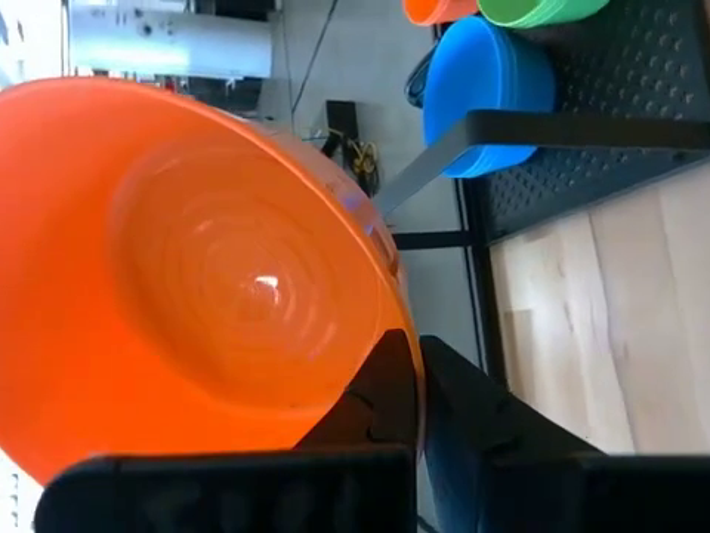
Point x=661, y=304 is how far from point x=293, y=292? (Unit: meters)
0.249 m.
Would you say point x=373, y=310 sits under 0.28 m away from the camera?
Yes.
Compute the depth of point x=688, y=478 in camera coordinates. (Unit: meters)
0.034 m.
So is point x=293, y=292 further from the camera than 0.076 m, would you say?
Yes.
